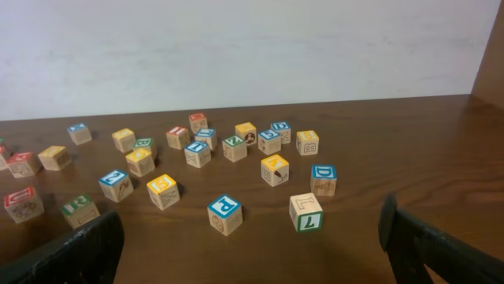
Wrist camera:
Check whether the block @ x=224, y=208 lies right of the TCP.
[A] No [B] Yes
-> A
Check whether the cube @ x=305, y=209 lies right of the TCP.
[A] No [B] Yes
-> B
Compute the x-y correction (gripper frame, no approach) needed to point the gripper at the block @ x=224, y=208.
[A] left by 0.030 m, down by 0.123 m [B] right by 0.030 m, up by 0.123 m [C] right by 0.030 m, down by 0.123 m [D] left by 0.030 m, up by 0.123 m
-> A
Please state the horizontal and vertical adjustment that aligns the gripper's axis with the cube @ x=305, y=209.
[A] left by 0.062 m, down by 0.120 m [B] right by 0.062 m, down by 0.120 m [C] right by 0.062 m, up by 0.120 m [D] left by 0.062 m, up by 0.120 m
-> B
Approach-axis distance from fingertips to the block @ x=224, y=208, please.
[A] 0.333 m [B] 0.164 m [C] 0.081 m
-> B
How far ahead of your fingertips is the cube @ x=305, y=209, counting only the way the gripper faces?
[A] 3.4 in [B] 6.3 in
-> B
